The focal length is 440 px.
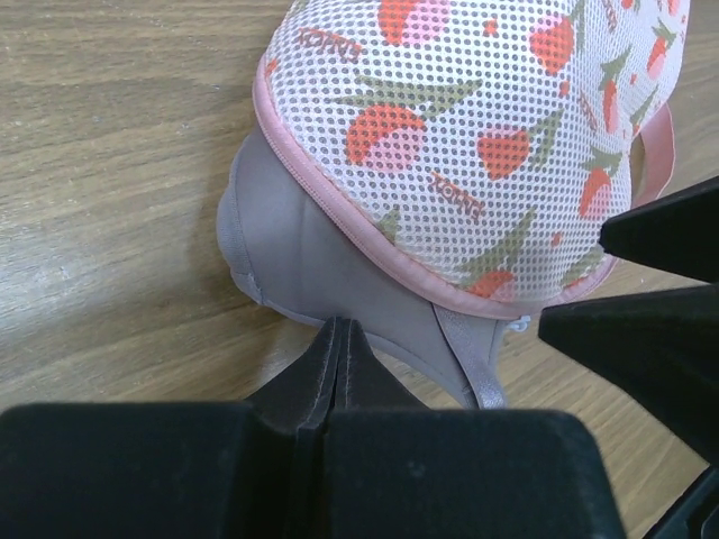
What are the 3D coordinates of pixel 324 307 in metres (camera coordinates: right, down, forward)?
(-0.013, 0.011, 0.150)

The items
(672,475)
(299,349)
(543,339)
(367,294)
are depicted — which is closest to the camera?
(543,339)

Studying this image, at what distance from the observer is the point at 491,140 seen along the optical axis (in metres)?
0.153

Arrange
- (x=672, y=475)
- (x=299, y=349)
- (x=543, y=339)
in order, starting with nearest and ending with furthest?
(x=543, y=339), (x=299, y=349), (x=672, y=475)

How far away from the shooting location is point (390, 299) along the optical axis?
154 millimetres

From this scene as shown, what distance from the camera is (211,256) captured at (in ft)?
0.556

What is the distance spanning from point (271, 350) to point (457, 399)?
0.075 metres

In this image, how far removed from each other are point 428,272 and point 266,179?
6.2 cm

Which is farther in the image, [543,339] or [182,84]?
[182,84]

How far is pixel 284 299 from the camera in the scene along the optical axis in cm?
14.7

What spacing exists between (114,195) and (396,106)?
10.4cm

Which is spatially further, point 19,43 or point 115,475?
point 19,43

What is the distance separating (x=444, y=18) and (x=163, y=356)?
0.154m

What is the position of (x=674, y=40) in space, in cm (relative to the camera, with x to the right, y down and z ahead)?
(17.6, -13.2, 24.6)

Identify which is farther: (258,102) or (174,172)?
(174,172)

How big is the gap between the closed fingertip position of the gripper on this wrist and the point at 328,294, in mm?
13

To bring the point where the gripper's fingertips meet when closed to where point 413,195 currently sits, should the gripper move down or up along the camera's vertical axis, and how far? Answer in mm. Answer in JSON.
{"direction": "up", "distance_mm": 45}

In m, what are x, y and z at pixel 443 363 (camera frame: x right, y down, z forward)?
(0.030, 0.033, 0.162)

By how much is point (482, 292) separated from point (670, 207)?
6.3 centimetres

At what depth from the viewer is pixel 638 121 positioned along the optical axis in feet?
0.805

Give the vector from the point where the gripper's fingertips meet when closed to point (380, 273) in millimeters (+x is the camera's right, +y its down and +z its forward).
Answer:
(13, -19, 3)

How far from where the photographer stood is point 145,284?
0.158 meters

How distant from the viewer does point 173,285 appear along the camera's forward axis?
16.3 cm

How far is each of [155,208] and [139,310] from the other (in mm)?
38

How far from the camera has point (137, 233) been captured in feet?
0.519

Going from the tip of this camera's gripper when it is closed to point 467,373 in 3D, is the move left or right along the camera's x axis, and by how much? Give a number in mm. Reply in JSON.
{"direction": "right", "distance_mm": 45}

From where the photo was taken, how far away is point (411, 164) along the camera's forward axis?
14.3 centimetres
